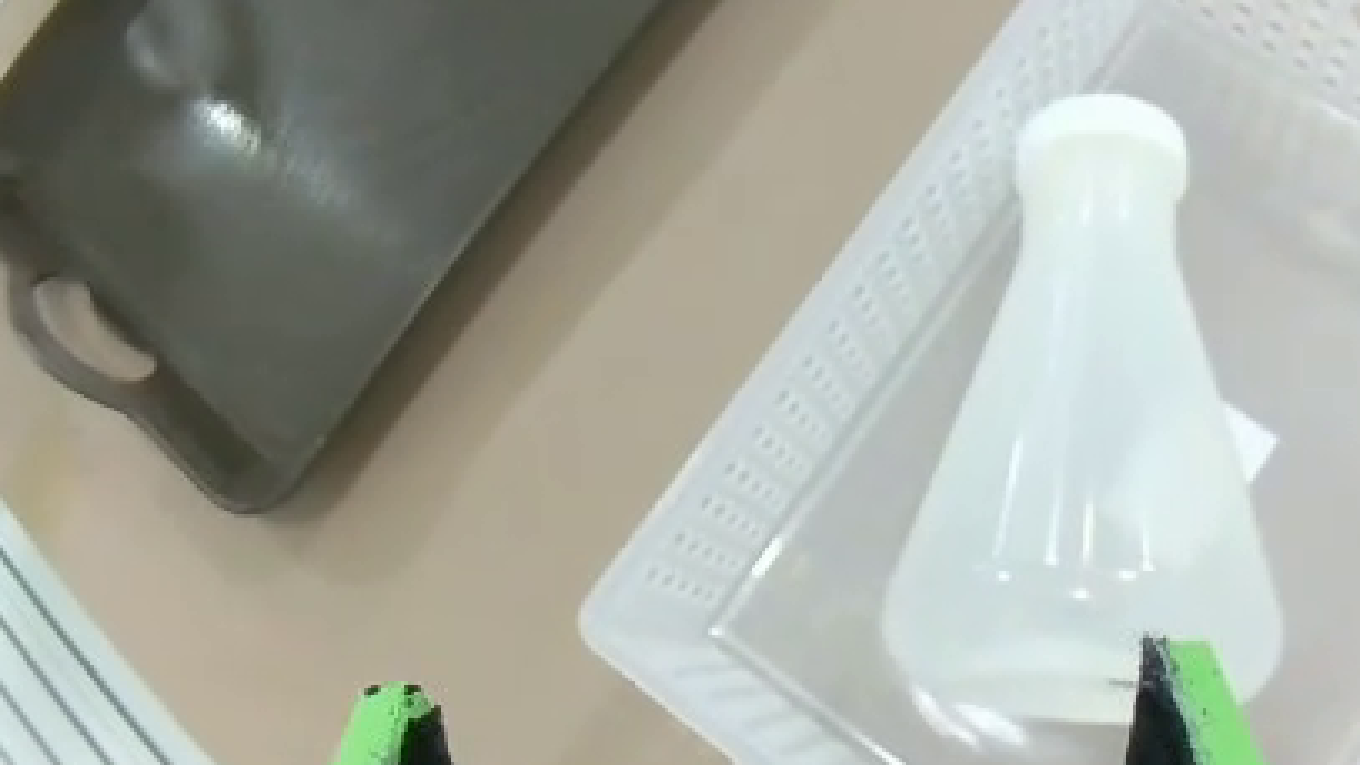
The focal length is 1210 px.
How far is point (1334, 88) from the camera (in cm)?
36.0
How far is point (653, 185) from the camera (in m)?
0.420
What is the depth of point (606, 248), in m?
0.418
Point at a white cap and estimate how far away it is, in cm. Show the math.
Location: (1097, 118)
Endpoints: (1021, 141), (1188, 148)
Size in pixels = √((1188 - 1021)² + (148 - 141)²) = 167 px
Actual size ≈ 4.9 cm
Distance from the camera = focal length × actual size / size in pixels = 1210 × 4.9 / 167 = 35.5 cm
